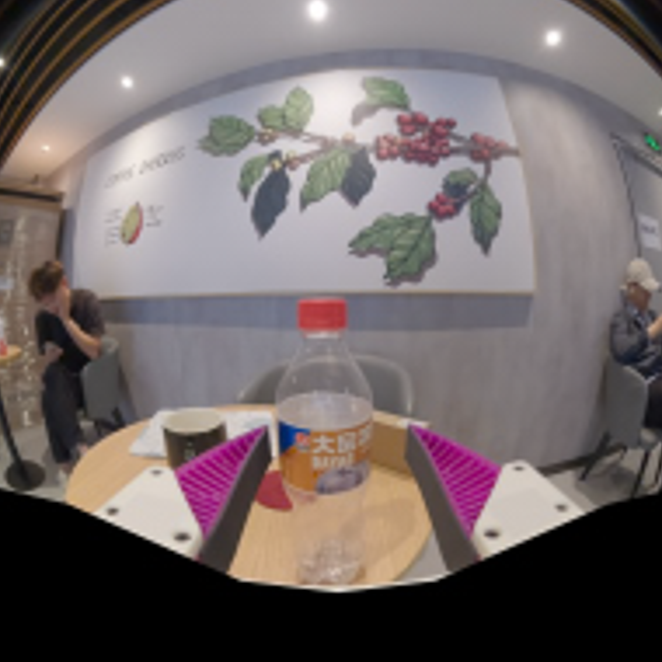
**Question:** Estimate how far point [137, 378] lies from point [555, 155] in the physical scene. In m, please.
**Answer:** 2.79 m.

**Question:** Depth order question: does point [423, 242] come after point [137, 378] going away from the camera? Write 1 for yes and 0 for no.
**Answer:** 0

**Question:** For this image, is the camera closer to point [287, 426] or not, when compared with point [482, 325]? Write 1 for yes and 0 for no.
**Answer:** 1

